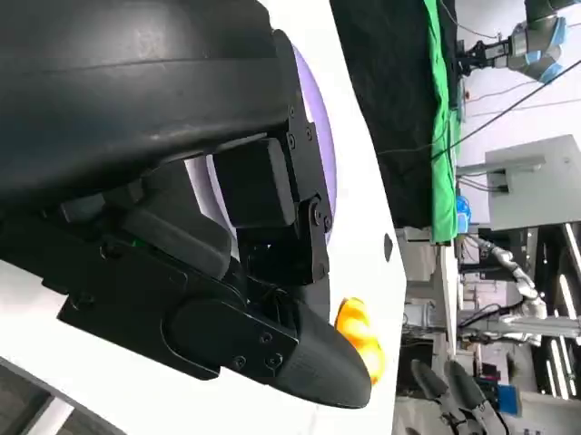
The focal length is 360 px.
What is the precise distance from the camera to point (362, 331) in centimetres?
40.4

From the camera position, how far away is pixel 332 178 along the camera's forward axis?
387 mm
